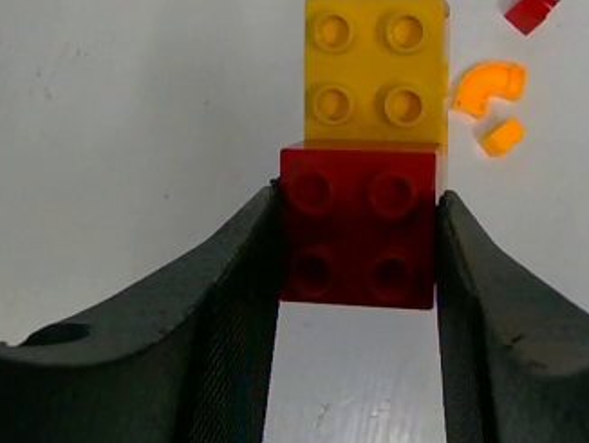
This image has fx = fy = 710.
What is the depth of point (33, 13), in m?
0.306
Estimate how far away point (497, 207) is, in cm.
34.0
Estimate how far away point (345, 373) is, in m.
0.301
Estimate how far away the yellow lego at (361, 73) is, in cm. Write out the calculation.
True span ≈ 3.1 cm
Opposite edges: (306, 72), (447, 75)
Apparent span = sqrt((447 - 306)^2 + (75 - 72)^2) = 141 px
Distance from the camera = focal length * true span / apparent span = 710 * 3.1 / 141 = 15.6 cm
